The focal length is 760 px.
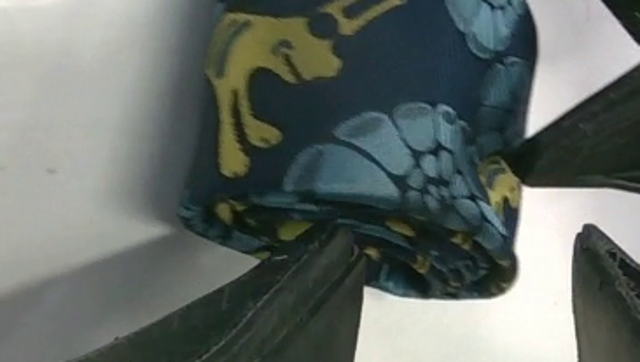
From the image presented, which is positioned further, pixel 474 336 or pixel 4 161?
pixel 474 336

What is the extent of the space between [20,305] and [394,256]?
0.07 metres

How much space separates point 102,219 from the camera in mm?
161

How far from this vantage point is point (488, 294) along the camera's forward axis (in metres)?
0.18

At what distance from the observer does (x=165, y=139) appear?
17.2 centimetres

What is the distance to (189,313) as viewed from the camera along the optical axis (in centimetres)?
10.2

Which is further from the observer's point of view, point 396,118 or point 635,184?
point 635,184

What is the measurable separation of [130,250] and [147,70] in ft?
0.12

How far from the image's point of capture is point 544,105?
1.104 feet

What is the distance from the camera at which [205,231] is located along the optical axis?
0.17 meters

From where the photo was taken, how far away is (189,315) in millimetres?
101

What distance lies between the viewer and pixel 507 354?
0.32 m

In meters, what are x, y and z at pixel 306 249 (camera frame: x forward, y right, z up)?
(0.127, -0.001, -0.011)

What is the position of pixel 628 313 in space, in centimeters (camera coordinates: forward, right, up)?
(8.9, 3.8, -1.7)

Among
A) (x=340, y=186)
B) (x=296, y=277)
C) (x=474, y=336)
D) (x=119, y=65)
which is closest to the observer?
(x=296, y=277)

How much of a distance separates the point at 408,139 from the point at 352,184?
0.047 feet

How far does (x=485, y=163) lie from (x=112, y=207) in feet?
0.25

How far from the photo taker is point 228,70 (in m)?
0.15

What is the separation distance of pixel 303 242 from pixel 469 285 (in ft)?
0.19

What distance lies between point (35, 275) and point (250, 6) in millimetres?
63

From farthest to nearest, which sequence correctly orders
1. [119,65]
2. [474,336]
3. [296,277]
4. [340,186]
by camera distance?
[474,336]
[119,65]
[340,186]
[296,277]

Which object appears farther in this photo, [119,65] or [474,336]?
[474,336]

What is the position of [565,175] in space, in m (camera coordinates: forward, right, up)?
(0.170, 0.057, 0.001)
